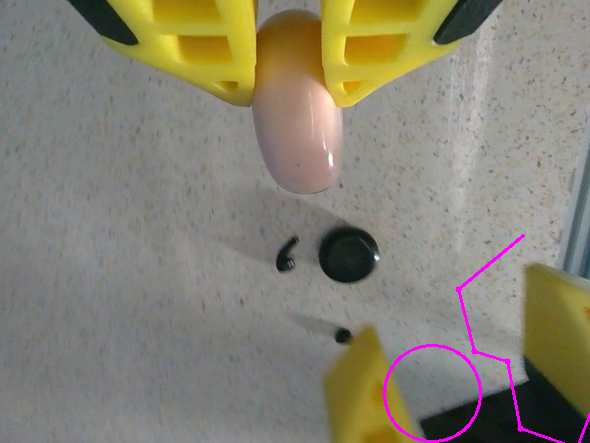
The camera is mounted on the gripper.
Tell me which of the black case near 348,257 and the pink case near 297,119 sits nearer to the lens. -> the pink case
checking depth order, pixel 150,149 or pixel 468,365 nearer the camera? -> pixel 150,149
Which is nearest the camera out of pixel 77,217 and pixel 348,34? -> pixel 348,34
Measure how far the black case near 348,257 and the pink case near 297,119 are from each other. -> 22.0 cm
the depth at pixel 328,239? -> 29.3 cm
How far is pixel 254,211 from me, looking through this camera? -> 29.6 cm
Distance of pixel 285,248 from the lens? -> 30.4 cm
